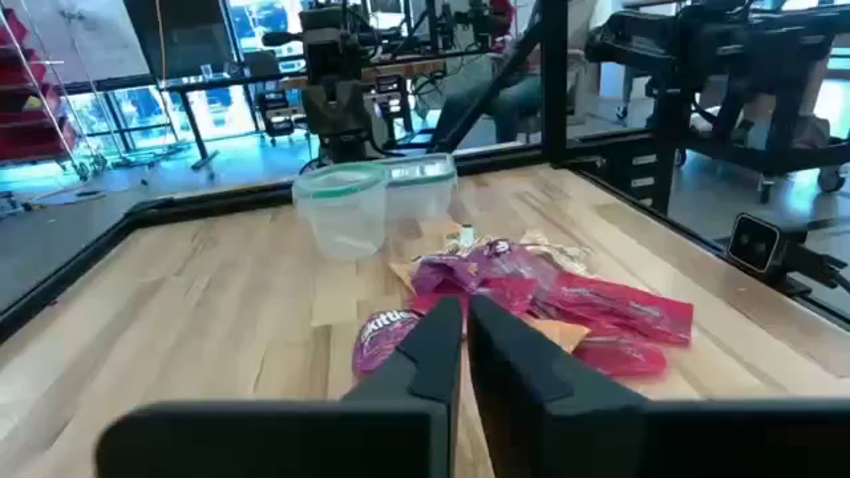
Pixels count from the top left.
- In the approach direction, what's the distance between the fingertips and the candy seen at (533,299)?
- Approx. 19.5 centimetres
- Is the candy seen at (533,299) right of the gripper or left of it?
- Right
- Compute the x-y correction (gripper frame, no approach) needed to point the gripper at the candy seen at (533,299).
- 6.8 centimetres right and 9.6 centimetres down
